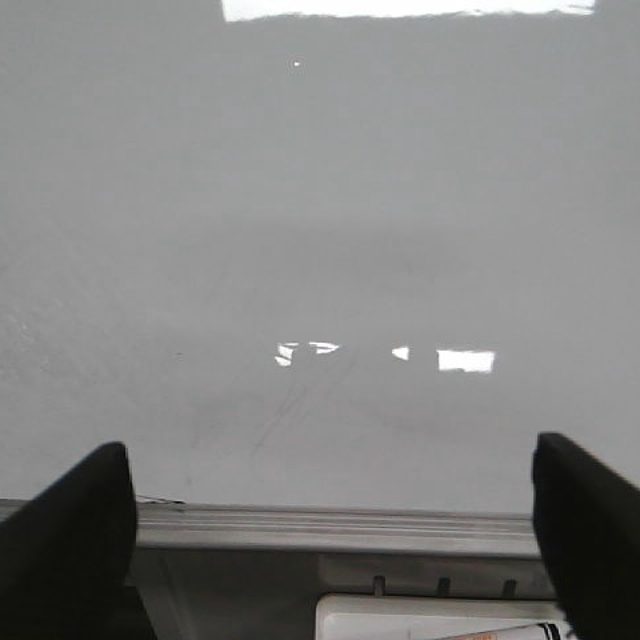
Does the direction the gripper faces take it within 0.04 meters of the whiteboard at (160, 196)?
no
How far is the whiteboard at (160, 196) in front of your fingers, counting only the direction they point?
0.202 meters
